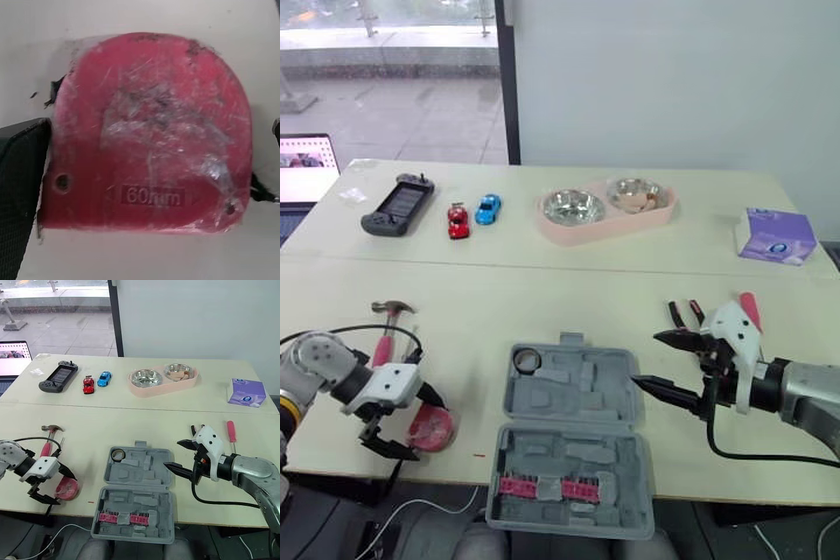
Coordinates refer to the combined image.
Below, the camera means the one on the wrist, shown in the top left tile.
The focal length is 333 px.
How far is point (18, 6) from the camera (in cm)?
10.7
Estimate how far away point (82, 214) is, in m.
0.082
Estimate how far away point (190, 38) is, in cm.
11.5
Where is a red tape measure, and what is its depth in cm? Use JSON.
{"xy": [148, 130], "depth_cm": 8.7}
